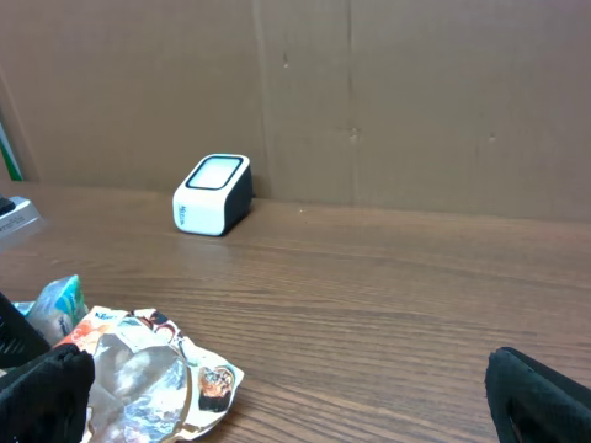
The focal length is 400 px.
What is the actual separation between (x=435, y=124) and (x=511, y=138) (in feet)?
0.328

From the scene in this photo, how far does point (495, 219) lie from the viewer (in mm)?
566

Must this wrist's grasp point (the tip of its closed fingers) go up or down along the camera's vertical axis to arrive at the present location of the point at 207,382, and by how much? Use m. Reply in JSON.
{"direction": "down", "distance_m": 0.087}

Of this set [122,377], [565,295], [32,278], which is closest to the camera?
[122,377]

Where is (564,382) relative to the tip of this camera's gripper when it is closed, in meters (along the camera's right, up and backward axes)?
(0.050, 0.004, 0.021)

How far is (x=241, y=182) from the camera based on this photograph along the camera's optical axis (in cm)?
60.5

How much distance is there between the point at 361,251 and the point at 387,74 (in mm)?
251

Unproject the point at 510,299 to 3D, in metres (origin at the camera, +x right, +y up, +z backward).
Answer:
(0.218, -0.079, -0.403)

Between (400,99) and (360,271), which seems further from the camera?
(400,99)

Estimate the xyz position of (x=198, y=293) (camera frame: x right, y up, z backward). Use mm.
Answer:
(-110, -82, -456)

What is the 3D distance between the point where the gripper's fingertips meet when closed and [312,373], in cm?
26.0

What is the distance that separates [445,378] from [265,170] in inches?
18.13

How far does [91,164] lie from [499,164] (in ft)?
2.547

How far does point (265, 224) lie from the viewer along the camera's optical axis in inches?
23.96

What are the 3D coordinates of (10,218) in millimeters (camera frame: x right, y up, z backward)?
(-216, 2, -300)

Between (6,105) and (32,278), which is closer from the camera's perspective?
(32,278)

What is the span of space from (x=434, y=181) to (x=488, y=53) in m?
0.182

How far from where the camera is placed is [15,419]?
6.7 cm

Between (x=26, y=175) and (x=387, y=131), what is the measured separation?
2.824 ft

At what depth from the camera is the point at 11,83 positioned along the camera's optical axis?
84.6 centimetres

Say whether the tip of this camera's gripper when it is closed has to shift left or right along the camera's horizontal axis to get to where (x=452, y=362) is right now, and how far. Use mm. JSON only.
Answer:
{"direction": "right", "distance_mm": 132}

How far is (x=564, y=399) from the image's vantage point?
0.068 m

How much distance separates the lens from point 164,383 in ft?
0.985

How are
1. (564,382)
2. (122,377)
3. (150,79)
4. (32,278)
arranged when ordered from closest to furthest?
1. (564,382)
2. (122,377)
3. (32,278)
4. (150,79)

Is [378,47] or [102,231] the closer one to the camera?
[378,47]

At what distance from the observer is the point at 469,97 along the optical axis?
52.8 cm

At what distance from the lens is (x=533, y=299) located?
0.400 meters
